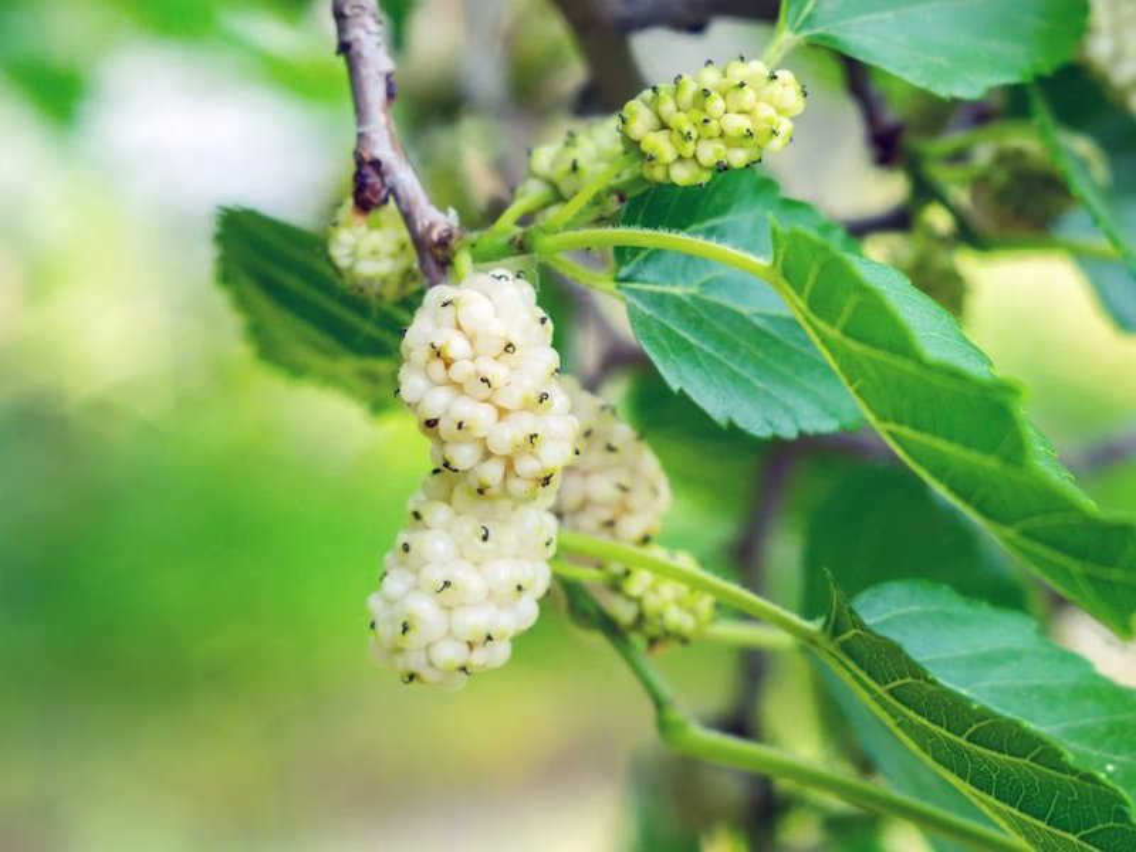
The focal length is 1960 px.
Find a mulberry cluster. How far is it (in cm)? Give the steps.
Pixel: (476, 480)
Edges: (448, 685), (501, 270)
Span in pixels = sqrt((501 - 448)**2 + (685 - 270)**2) = 418 px
Actual span ~ 4.5 cm
Depth = focal length * actual span / span in pixels = 1960 * 4.5 / 418 = 21.1 cm
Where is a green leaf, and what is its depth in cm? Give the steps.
Pixel: (730, 313)
Edges: (668, 188), (790, 435)
Span in pixels = sqrt((790 - 668)**2 + (435 - 188)**2) = 275 px
Actual span ~ 3.3 cm
Depth = focal length * actual span / span in pixels = 1960 * 3.3 / 275 = 23.5 cm
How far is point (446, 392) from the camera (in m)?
0.208
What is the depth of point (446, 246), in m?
0.220
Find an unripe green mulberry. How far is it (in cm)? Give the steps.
Pixel: (713, 121)
Edges: (631, 144), (804, 93)
Span in pixels = sqrt((804 - 631)**2 + (144 - 93)**2) = 180 px
Actual span ~ 2.0 cm
Depth = focal length * actual span / span in pixels = 1960 * 2.0 / 180 = 21.8 cm
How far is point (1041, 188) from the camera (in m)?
0.311
